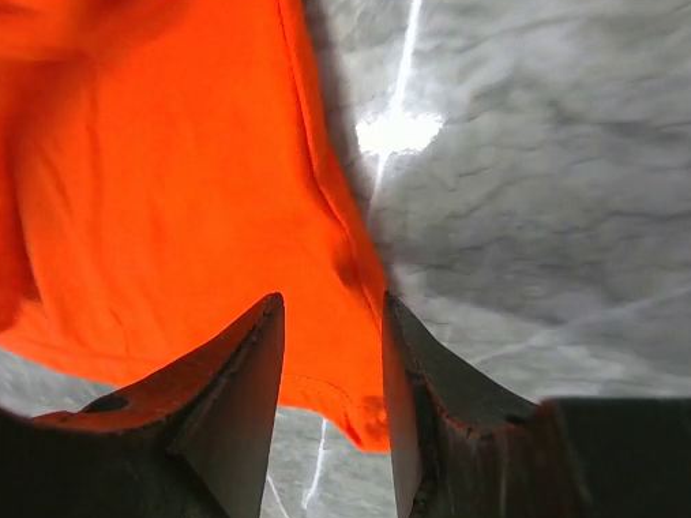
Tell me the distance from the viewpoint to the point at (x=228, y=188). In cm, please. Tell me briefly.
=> The point at (x=228, y=188) is at a depth of 17.0 centimetres.
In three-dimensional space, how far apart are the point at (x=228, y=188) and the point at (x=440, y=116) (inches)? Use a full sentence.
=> The segment joining the point at (x=228, y=188) and the point at (x=440, y=116) has a length of 3.0 inches.
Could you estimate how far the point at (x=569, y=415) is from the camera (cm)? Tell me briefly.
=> The point at (x=569, y=415) sits 3.3 centimetres from the camera.
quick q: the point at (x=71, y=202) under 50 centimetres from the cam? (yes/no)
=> Yes.
